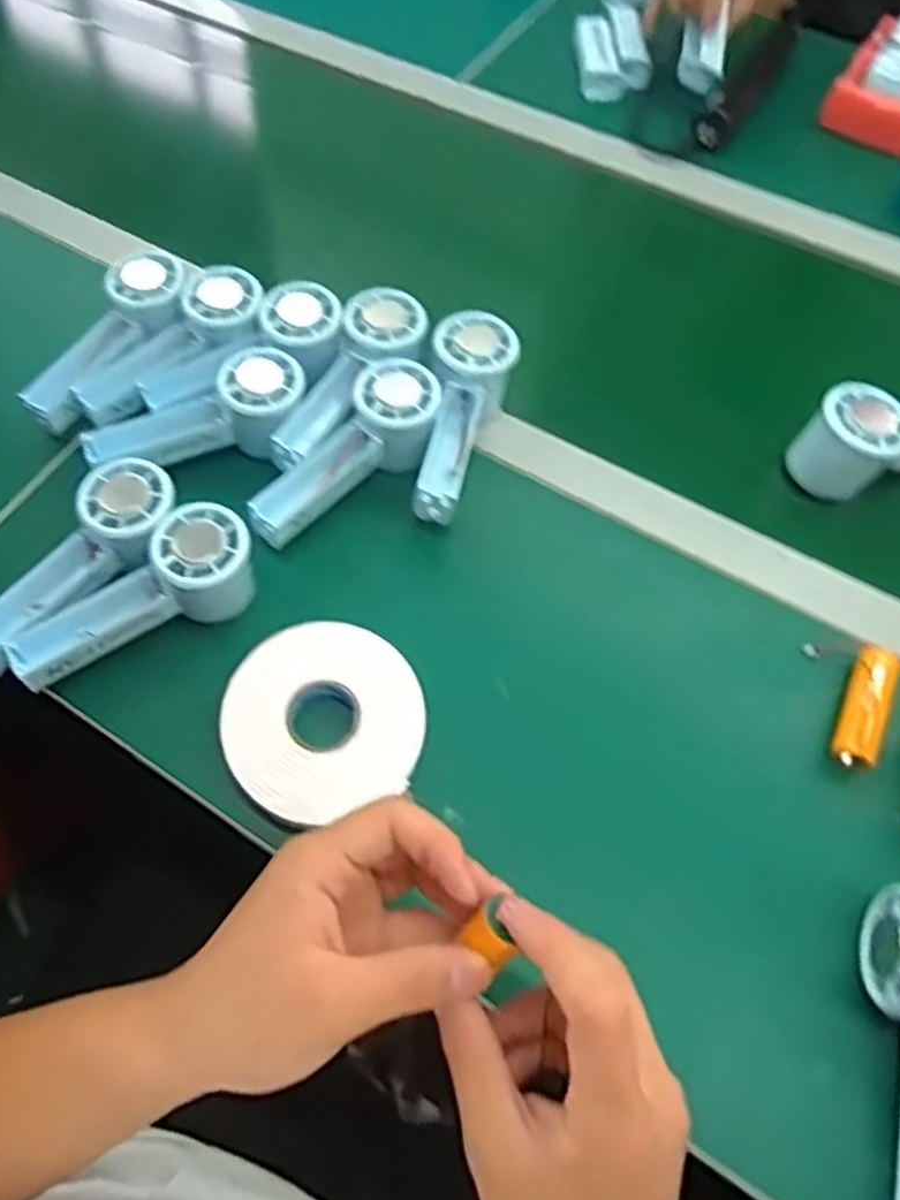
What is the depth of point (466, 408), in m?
0.547
